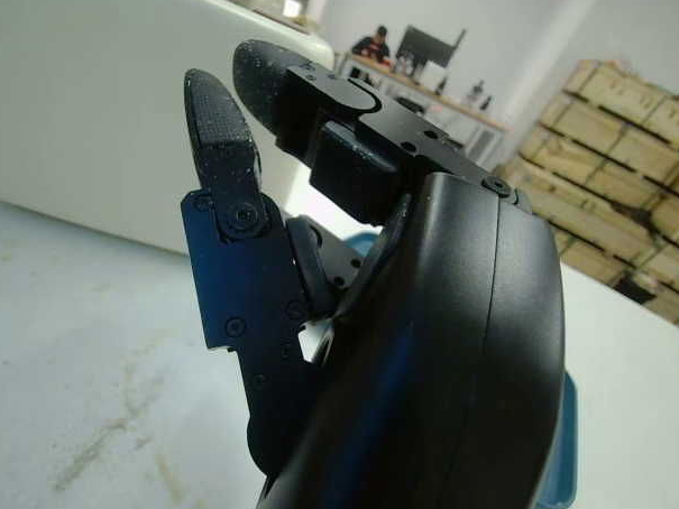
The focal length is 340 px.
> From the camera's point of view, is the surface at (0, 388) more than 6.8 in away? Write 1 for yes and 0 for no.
0
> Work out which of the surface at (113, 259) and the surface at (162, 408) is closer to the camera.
Closer: the surface at (162, 408)
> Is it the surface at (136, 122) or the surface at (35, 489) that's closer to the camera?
Looks like the surface at (35, 489).
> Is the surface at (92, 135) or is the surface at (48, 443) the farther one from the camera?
The surface at (92, 135) is more distant.
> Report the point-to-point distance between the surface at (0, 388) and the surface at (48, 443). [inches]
Around 1.0 in, point to point.
